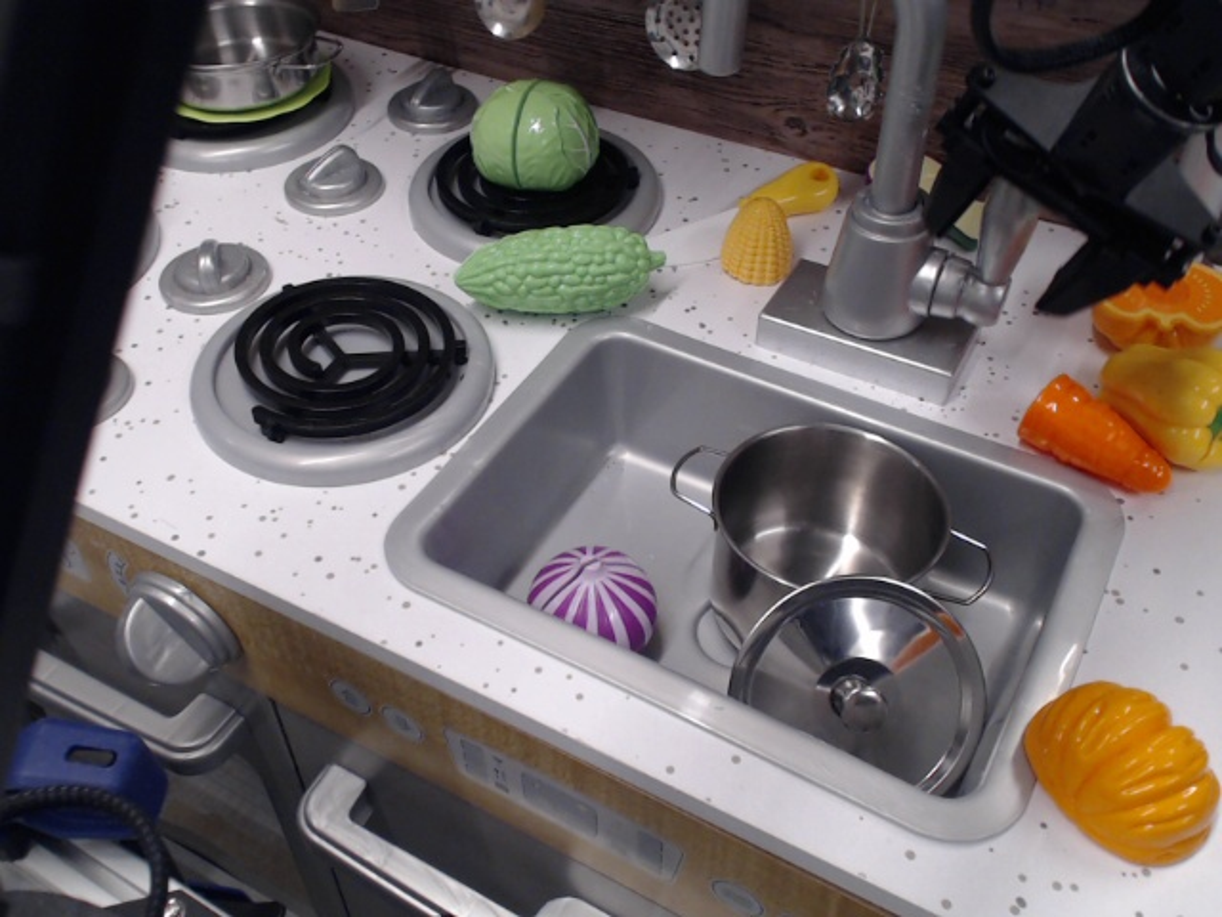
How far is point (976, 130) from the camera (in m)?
0.40
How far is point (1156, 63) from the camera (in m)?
0.35
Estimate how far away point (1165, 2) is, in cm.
36.9
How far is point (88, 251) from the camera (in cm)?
13.2
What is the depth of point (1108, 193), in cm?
38.9
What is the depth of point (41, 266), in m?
0.13
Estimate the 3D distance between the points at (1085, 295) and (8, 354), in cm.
38.4
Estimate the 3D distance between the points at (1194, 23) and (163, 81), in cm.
31.0
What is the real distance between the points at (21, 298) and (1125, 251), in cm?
37.2
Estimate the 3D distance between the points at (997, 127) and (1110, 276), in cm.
6.7
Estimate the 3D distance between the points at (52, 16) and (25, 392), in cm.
4.4
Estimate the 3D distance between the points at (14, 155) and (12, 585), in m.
0.06
